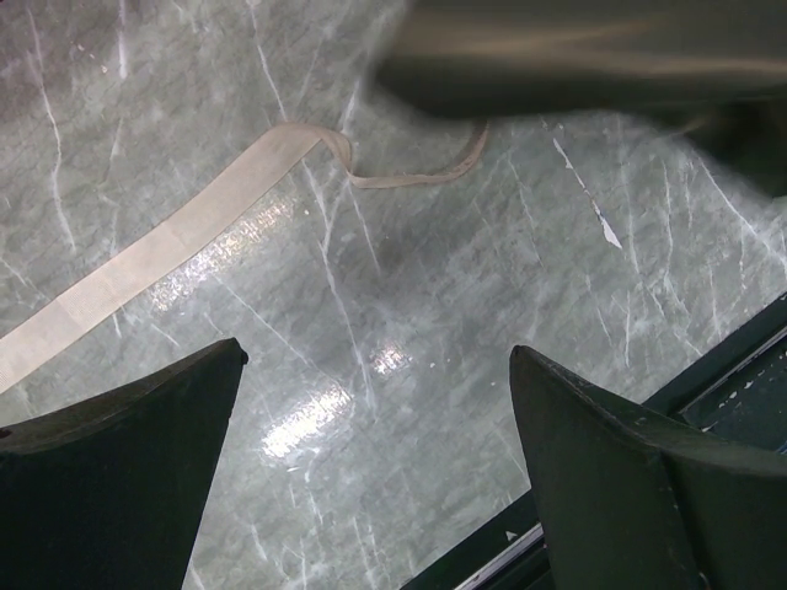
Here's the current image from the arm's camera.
1. to reach the cream ribbon strip do the jaws go right? (yes/no)
no
2. Does the TCP fall short of the cream ribbon strip after 10cm along its heading? (yes/no)
yes
